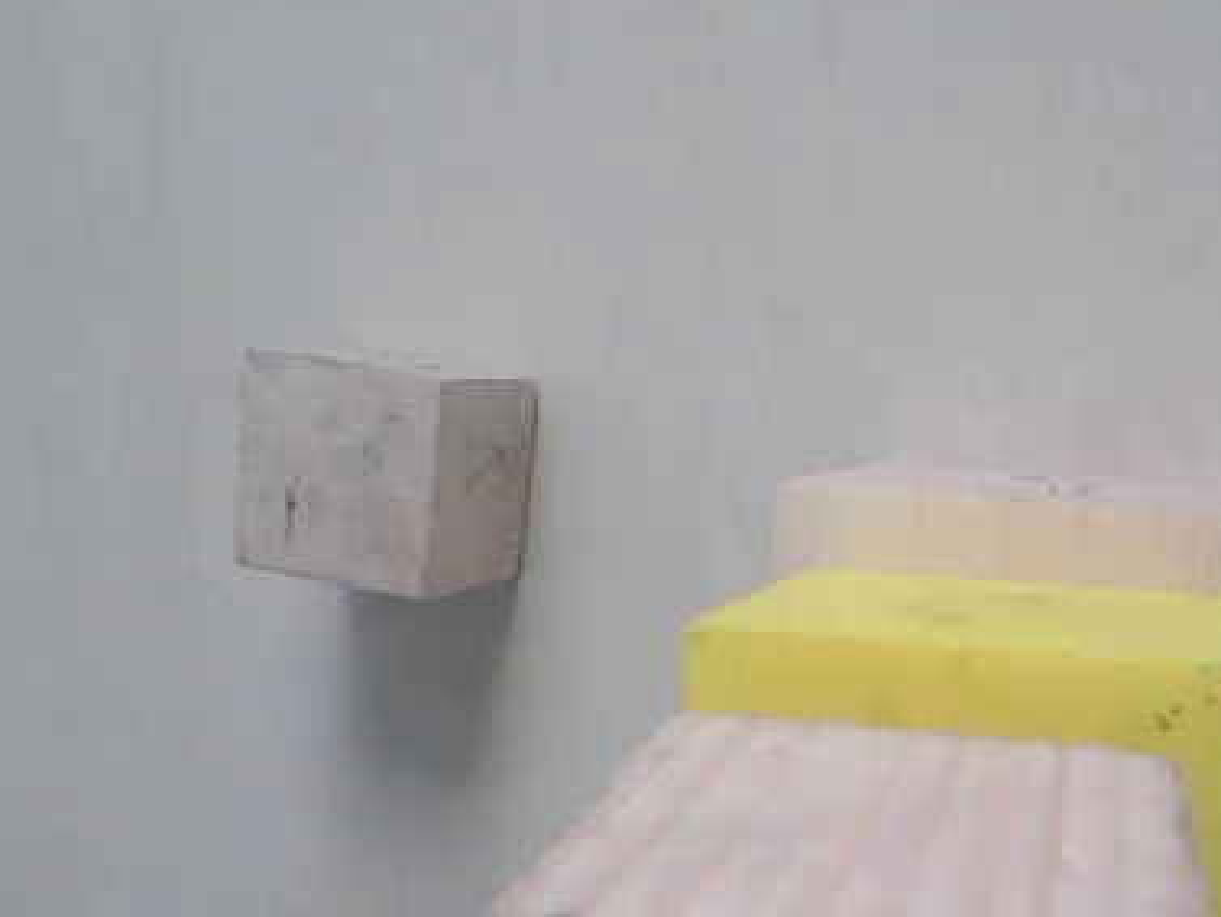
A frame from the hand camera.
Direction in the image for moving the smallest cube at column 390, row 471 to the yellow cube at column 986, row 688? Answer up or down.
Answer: down
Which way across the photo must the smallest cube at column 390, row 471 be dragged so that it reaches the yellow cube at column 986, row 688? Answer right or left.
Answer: right
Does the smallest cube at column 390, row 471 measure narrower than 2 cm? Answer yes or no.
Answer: no
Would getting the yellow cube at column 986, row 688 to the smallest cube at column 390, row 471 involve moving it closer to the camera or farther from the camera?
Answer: farther
